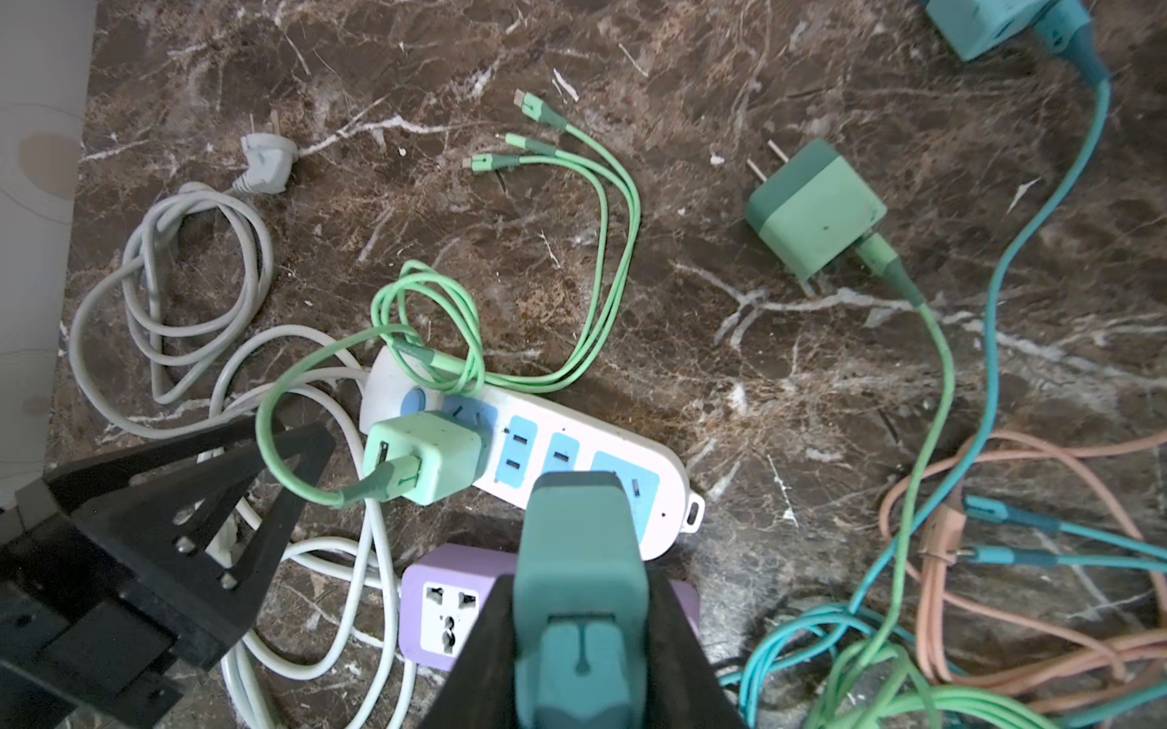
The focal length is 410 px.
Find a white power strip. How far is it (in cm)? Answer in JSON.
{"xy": [537, 436], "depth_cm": 21.1}
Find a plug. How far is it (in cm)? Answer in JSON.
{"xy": [269, 150], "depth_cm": 28.2}
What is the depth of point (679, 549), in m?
0.216
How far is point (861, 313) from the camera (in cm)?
20.1
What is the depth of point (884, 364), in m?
0.197
